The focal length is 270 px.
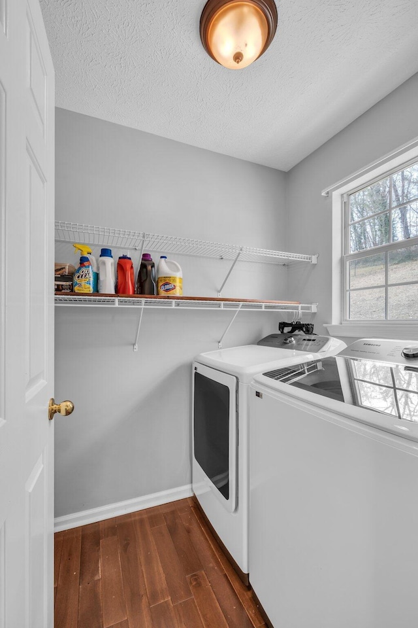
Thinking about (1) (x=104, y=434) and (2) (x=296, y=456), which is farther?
(1) (x=104, y=434)

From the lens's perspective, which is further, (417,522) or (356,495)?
(356,495)

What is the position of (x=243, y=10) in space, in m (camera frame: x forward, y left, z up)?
(1.12, -0.14, 1.26)

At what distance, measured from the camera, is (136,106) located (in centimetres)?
168

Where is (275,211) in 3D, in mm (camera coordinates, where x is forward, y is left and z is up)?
(2391, -598, 913)

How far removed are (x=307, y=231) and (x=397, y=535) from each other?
2.02 m

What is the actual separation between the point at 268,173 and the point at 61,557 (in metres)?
3.02

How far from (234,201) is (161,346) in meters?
1.30

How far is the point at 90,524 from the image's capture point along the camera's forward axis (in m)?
1.70

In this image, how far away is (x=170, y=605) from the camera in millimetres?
1220

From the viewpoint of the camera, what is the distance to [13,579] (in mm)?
551

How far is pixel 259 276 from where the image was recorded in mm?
2299

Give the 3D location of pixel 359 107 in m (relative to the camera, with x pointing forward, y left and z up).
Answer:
(1.68, -0.95, 1.30)

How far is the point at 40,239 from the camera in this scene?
0.78 m

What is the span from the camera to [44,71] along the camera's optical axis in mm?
841

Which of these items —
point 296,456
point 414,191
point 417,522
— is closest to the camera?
point 417,522

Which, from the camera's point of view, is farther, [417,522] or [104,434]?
[104,434]

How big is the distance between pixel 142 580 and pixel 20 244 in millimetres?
1657

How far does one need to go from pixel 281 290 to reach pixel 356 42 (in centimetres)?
157

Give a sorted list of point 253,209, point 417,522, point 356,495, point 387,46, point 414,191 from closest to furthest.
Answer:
point 417,522 → point 356,495 → point 387,46 → point 414,191 → point 253,209

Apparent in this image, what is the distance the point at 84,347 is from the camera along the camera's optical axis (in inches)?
67.1

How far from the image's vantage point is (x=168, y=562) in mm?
1430

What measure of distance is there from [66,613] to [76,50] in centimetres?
263
